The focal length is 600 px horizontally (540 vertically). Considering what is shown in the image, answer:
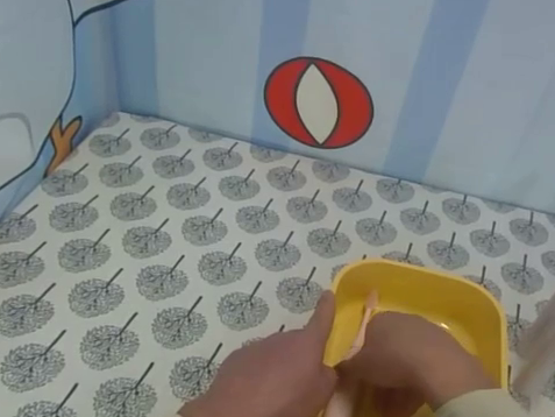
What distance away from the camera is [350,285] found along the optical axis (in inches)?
21.88

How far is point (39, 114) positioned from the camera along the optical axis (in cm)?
65.9

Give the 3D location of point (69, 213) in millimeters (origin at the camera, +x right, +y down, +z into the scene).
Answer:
(-221, 6, 673)

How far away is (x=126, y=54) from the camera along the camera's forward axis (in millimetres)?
775

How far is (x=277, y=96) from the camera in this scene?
30.12 inches

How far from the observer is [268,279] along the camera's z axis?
62.9cm

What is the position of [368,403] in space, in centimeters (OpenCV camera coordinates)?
(8.0, 18.7, 52.1)

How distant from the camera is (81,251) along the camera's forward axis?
635 mm

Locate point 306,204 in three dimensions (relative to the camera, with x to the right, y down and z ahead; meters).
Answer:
(0.036, -0.005, 0.721)

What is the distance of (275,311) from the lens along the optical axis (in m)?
0.60

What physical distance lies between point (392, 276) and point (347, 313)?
0.219 ft

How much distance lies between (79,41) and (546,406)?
2.163 ft

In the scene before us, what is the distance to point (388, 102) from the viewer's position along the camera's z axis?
71.6cm

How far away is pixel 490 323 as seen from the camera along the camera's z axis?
0.55 meters
